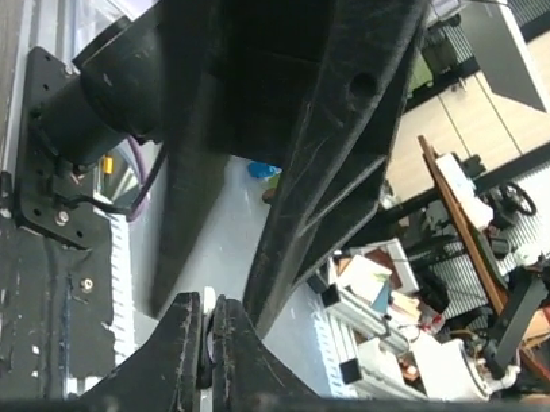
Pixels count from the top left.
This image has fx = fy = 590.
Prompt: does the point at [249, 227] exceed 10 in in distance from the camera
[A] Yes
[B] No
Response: A

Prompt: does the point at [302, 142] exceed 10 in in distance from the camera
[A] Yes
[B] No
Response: B

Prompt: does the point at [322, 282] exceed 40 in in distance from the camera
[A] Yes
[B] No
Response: B

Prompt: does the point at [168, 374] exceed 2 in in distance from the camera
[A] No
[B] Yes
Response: B

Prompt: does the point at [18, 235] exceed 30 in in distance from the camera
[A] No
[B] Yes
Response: A

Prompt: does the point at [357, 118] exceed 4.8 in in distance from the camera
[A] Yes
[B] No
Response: A

